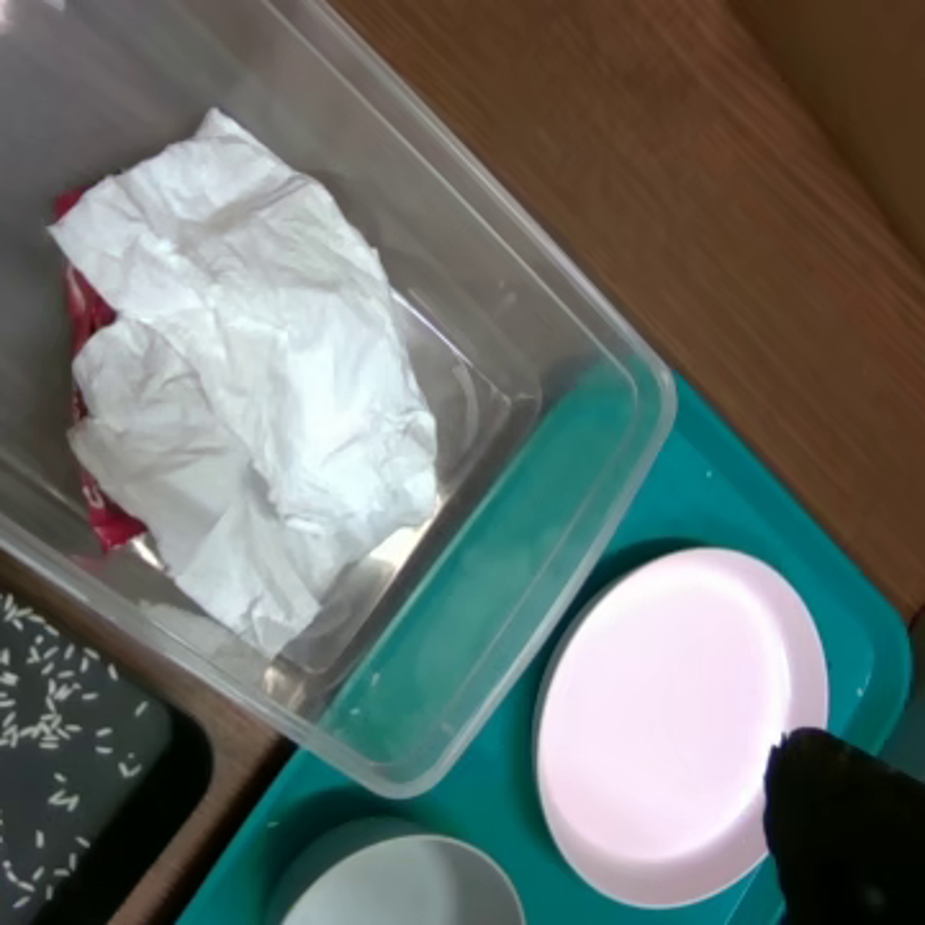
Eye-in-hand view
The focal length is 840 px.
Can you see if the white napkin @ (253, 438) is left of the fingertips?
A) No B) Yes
B
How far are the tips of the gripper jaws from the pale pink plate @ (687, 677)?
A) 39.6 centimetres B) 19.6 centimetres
A
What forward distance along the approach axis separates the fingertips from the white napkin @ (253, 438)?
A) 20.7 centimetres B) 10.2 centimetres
A
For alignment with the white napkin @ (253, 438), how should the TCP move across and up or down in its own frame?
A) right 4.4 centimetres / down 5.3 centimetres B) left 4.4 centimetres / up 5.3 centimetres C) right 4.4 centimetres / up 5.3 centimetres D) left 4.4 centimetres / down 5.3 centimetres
D
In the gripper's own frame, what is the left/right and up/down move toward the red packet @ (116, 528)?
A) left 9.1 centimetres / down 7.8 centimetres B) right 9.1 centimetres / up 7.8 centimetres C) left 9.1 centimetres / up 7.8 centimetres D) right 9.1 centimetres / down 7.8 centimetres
A
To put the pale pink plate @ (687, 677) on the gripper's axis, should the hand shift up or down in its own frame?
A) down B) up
A
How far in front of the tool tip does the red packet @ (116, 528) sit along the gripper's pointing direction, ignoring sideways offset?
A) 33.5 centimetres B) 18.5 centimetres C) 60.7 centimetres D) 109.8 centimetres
B
